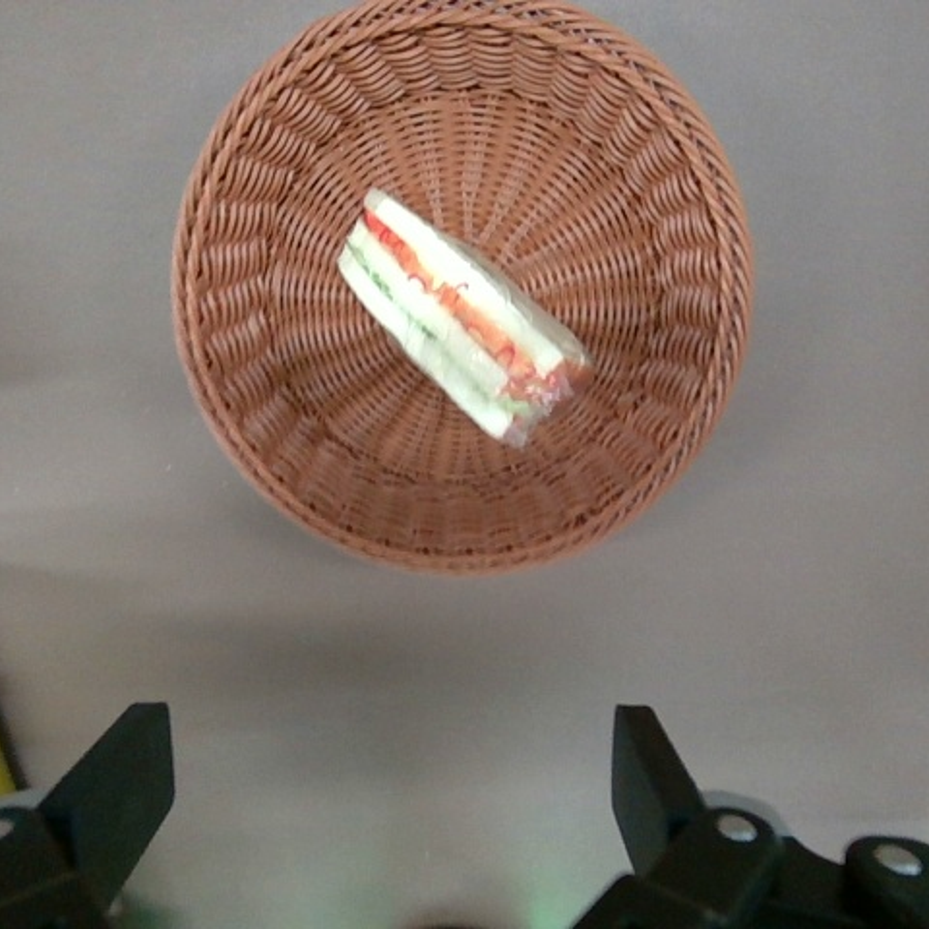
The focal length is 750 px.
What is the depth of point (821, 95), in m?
0.389
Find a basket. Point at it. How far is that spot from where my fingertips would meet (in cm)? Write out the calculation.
Where the fingertips would meet: at (398, 715), depth ≈ 16.3 cm
Basket: at (277, 446), depth ≈ 42.8 cm
Ahead = object depth − fingertip depth = 42.8 − 16.3 = 26.5 cm
Right of the fingertips ≈ -8.8 cm
Down from the fingertips ≈ -6.9 cm
Distance = √(ahead² + right² + down²) = √(26.5² + (-8.8)² + (-6.9)²) = 28.8 cm
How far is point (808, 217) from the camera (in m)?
0.410
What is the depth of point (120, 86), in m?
0.397
